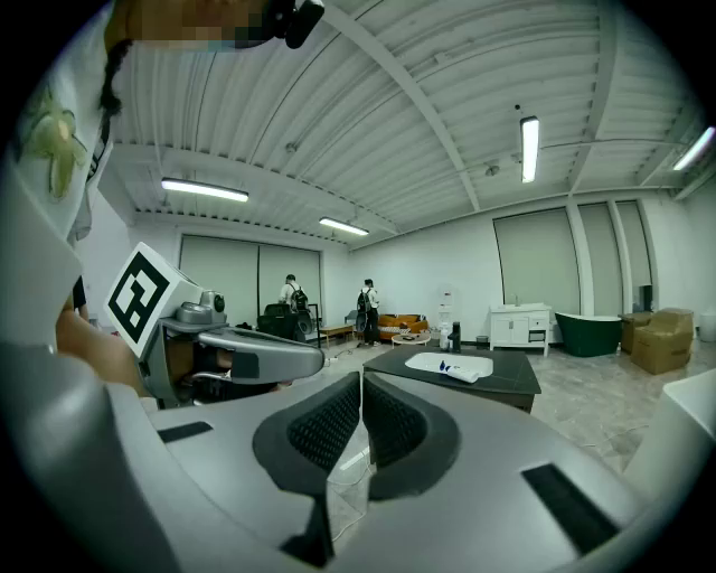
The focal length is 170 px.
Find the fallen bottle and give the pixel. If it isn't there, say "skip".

column 459, row 372

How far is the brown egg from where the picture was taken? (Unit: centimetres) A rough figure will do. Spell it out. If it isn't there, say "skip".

skip

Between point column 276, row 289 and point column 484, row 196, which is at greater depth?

Point column 276, row 289.

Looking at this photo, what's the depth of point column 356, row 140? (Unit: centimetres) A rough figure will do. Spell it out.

One hundred sixty-one centimetres.

